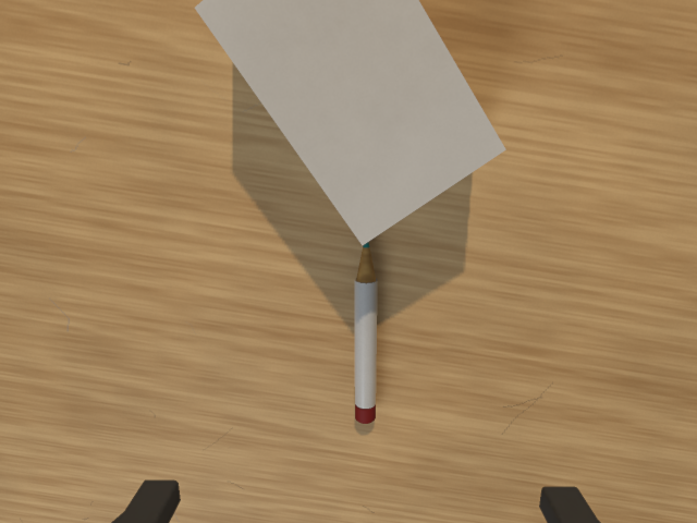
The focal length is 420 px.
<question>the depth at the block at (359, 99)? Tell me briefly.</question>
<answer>14.3 cm.</answer>
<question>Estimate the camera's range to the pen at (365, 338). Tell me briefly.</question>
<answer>Close to 20.2 cm.</answer>
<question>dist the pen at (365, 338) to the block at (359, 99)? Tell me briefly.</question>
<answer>approx 10.9 cm</answer>
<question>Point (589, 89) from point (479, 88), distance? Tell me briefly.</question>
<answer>Looks like 4.6 cm.</answer>
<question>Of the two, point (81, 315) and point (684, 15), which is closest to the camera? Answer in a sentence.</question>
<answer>Point (684, 15) is in front.</answer>
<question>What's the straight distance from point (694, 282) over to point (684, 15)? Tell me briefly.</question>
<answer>11.6 cm or so.</answer>
